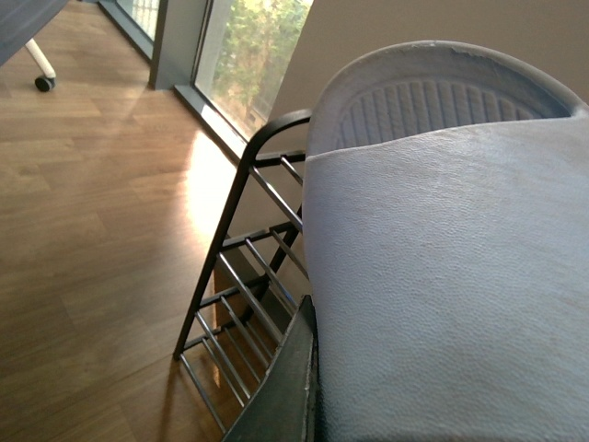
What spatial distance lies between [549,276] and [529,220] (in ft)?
0.044

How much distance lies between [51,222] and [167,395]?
55.6 cm

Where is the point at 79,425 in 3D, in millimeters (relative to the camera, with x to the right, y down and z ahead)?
(-383, 357, 646)

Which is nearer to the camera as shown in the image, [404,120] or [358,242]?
[358,242]

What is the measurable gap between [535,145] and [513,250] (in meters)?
0.040

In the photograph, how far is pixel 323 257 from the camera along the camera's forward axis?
83 millimetres

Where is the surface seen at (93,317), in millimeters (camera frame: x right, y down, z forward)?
(-440, 201, 795)

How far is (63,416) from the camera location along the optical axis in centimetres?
64.9

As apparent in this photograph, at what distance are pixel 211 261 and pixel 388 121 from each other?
0.480m

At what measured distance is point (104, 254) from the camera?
0.923 metres

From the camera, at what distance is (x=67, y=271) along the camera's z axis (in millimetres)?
856

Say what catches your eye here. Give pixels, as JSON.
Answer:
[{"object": "rack", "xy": [238, 276]}]

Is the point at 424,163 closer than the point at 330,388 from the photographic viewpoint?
No

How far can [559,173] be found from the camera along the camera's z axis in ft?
0.287

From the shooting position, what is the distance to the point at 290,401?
6.1 centimetres

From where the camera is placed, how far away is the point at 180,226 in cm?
108.3

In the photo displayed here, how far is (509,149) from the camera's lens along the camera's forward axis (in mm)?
93

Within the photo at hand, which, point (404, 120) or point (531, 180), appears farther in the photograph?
point (404, 120)
